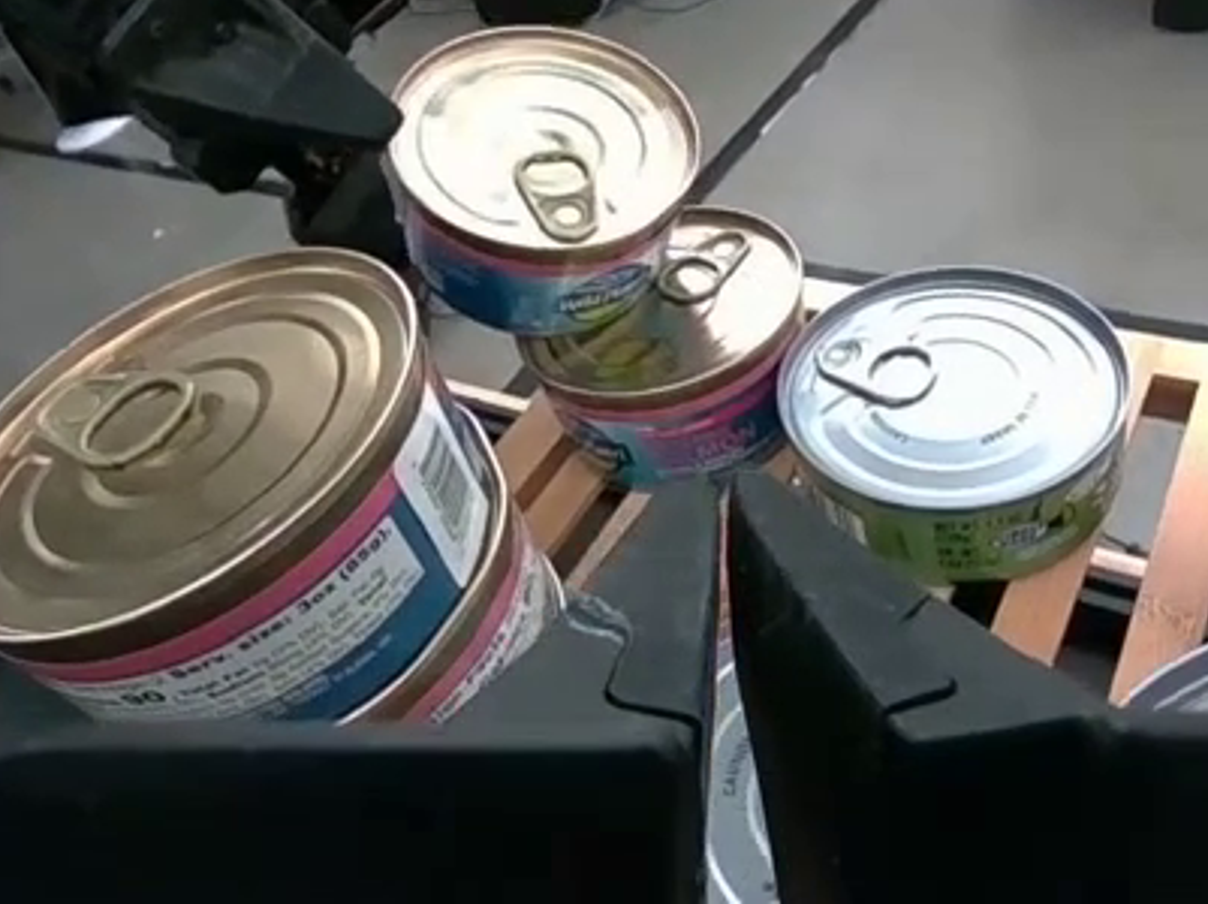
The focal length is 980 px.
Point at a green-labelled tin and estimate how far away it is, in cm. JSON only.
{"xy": [950, 423], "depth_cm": 23.8}
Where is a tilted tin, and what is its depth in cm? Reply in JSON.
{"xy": [543, 164], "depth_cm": 25.5}
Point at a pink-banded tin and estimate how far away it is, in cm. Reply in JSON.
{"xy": [664, 348], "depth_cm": 26.6}
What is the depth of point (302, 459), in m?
0.150
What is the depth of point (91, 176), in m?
3.438
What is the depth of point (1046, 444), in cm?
22.6
